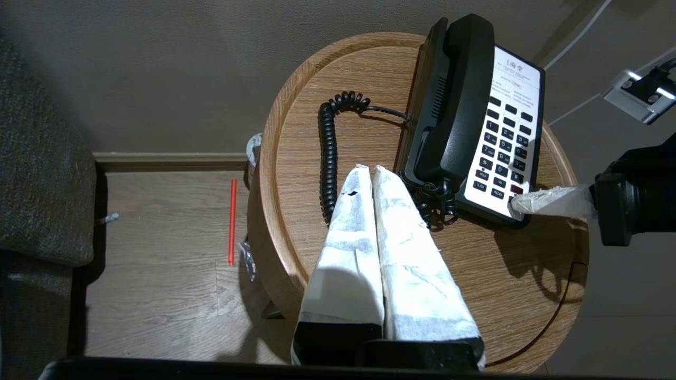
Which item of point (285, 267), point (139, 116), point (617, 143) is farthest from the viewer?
point (617, 143)

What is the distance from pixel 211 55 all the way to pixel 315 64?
9.72 inches

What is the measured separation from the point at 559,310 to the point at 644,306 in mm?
569

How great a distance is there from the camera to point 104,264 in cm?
75.6

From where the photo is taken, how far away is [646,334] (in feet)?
2.391

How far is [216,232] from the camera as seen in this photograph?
861 millimetres

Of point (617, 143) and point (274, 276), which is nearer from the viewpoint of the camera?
point (274, 276)

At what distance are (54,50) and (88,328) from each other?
1.766 feet

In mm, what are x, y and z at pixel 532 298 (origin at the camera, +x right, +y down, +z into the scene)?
(208, 110, 361)

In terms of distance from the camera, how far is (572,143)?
2.865ft

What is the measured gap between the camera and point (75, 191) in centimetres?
59.8

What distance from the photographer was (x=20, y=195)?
41.9 cm

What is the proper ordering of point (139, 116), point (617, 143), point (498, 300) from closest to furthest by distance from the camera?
point (498, 300) → point (139, 116) → point (617, 143)

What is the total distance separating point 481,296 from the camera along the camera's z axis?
0.350 m

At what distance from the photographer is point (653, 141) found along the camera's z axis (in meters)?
0.702

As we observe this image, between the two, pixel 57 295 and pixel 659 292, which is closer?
pixel 57 295

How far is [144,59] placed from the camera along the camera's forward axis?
524 millimetres

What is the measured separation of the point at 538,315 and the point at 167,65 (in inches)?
24.21

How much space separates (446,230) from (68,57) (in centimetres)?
57.7

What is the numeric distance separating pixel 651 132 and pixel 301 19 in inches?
29.32

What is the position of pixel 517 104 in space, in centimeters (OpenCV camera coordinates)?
(20.3, -10.2, 38.3)

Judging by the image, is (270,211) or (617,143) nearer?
(270,211)

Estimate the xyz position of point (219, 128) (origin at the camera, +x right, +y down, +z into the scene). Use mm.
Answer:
(-258, -145, 750)
